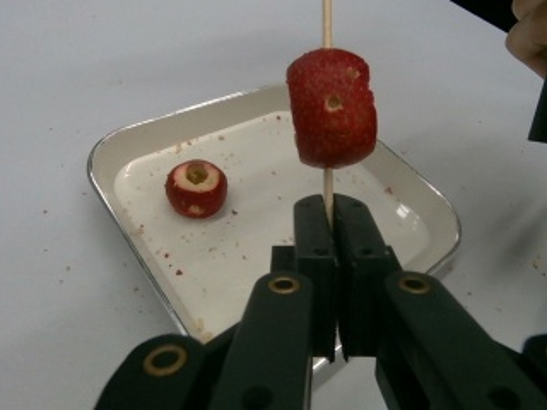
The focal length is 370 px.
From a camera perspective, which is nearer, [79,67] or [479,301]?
[479,301]

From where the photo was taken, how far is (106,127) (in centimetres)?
22.1

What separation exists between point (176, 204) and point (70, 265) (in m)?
0.052

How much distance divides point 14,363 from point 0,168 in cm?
10.3

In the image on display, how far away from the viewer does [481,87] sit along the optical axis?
324 mm

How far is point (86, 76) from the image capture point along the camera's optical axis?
0.815ft

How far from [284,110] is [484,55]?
25.6cm

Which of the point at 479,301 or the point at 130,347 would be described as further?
the point at 479,301

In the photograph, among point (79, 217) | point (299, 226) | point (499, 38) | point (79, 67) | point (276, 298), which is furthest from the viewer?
point (499, 38)

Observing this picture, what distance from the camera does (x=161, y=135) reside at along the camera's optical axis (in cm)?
20.9

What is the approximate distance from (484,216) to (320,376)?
14.7 centimetres

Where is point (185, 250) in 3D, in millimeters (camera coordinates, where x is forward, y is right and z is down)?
(174, -41, 21)

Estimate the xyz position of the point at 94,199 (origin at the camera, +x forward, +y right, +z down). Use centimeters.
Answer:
(18.8, -8.9, -0.3)

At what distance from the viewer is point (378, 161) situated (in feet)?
0.729

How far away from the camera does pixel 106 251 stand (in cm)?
17.1

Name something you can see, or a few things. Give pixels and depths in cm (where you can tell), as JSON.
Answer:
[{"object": "thin wooden skewer", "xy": [325, 21]}, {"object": "white metal tray", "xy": [431, 212], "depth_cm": 20.3}]

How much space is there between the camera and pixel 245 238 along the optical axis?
182mm

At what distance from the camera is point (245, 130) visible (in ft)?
0.767
